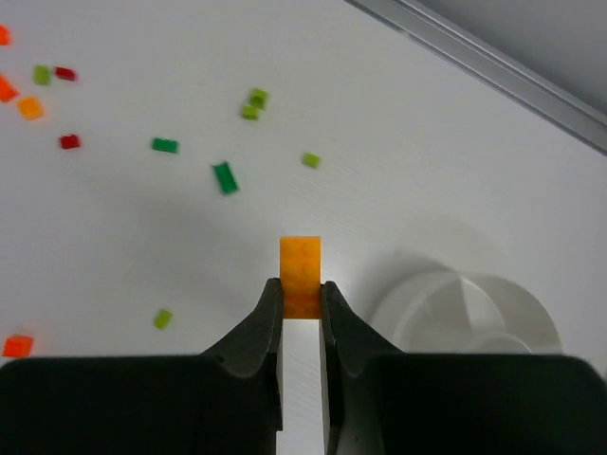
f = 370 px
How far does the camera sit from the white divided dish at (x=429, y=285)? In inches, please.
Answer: Looks like 11.5 inches.
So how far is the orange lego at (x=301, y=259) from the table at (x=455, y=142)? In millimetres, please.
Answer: 324 millimetres
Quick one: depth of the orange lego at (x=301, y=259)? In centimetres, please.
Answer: Estimated at 14.2 centimetres.
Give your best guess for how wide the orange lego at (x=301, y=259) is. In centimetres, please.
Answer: Around 1.5 centimetres, I'd say.
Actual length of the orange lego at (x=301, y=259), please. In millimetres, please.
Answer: I'd say 31 millimetres.
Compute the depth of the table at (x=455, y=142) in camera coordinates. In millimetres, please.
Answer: That's 402 millimetres.
